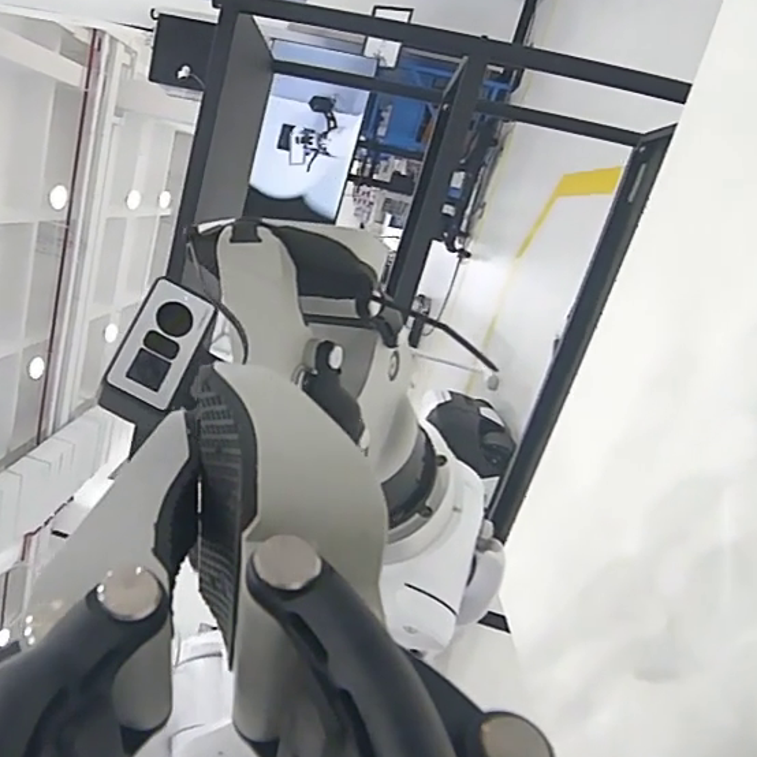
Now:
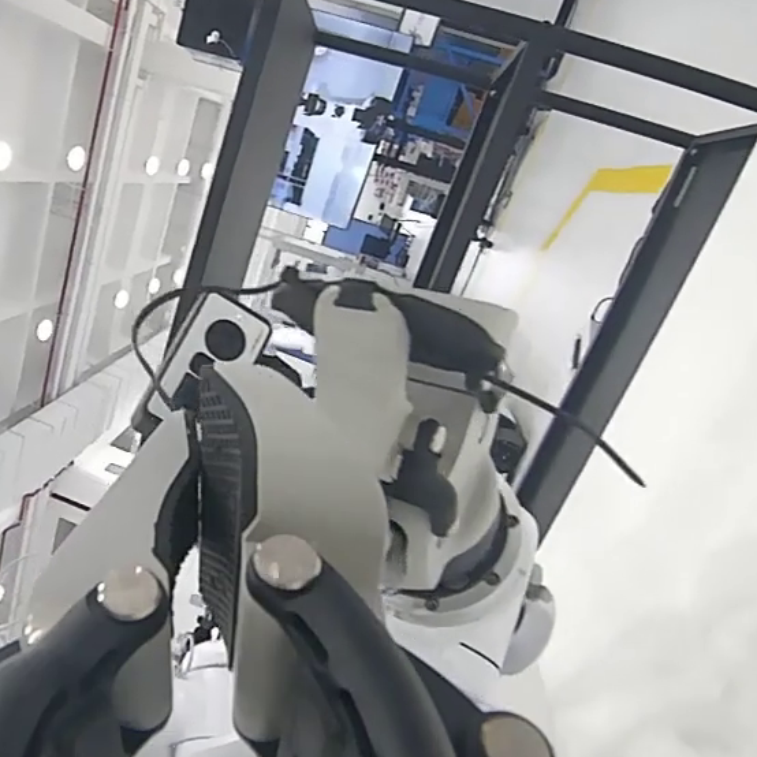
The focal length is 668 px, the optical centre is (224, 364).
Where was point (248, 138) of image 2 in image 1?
[211, 166]
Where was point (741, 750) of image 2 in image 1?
[686, 676]
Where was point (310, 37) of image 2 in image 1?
[266, 66]
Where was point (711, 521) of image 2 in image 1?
[651, 472]
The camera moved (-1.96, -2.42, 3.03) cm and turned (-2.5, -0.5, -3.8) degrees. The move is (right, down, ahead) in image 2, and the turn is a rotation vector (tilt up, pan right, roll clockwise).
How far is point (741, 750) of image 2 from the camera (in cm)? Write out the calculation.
Same point in image 1: (686, 676)
Lens distortion: too large to triangulate
Depth by eye ≈ 29.7 cm
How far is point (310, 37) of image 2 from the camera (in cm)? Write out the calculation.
Same point in image 1: (266, 66)
Lens distortion: too large to triangulate
Depth by eye ≈ 98.3 cm
